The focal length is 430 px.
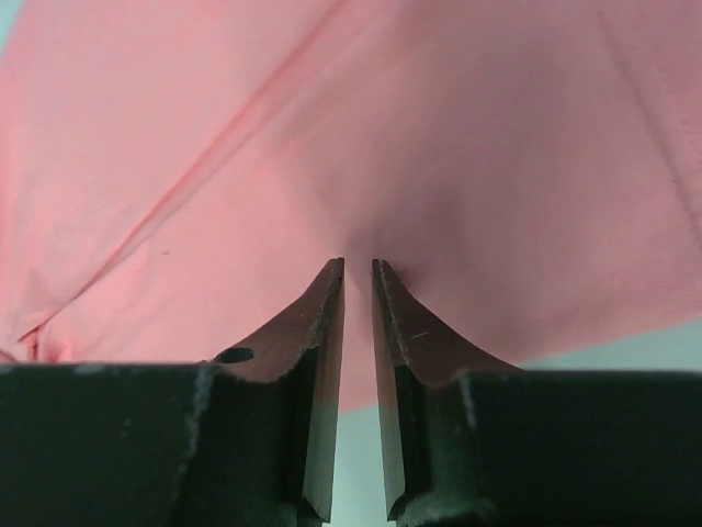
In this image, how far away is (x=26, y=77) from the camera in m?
0.205

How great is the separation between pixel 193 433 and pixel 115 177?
7.90 inches

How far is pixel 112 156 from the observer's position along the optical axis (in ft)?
0.647

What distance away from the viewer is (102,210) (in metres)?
0.211

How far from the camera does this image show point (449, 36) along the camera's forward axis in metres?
0.117

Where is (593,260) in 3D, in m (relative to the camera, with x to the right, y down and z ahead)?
(0.065, -0.002, 0.117)

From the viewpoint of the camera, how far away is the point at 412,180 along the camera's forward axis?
13.4 cm

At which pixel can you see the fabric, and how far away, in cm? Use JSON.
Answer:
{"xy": [329, 132], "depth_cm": 14.5}

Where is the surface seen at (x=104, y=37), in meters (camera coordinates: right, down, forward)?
(-0.104, -0.094, 0.175)

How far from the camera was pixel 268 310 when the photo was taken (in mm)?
189

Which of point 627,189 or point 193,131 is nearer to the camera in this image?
point 627,189

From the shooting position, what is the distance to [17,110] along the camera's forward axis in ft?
0.710

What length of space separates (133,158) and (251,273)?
0.245ft

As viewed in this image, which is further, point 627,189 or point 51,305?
point 51,305

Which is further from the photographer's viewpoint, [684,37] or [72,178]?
[72,178]

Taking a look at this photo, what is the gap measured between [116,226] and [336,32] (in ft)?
0.486

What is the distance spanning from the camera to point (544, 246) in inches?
4.77

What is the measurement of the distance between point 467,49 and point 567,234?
0.188 feet
